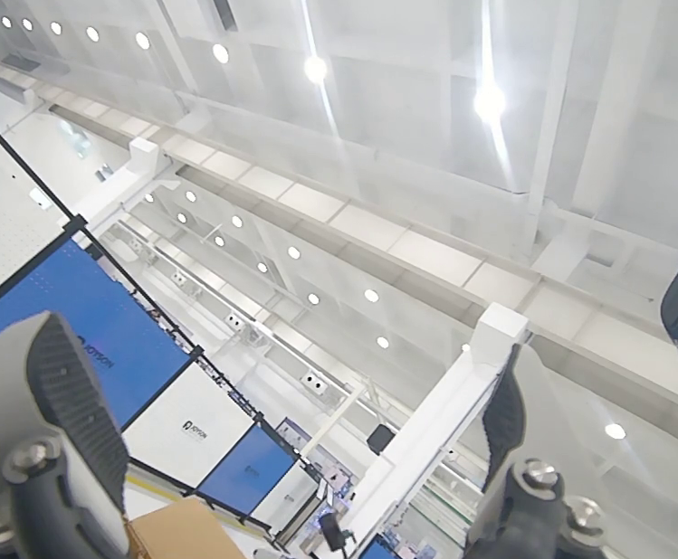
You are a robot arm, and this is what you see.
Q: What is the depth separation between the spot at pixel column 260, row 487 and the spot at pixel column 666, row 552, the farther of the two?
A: 3.52 m.
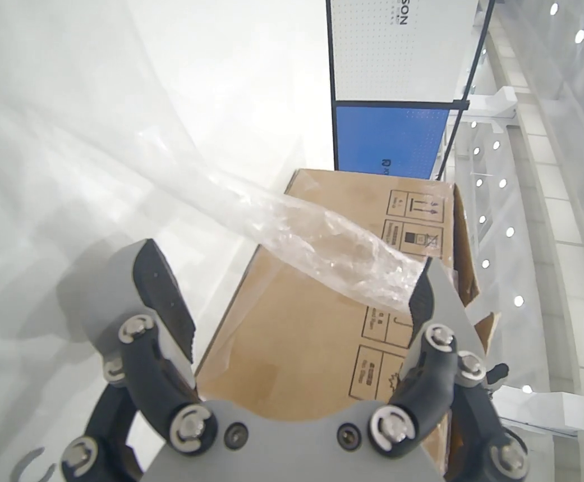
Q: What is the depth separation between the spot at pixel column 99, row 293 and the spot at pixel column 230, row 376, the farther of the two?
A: 0.11 m.
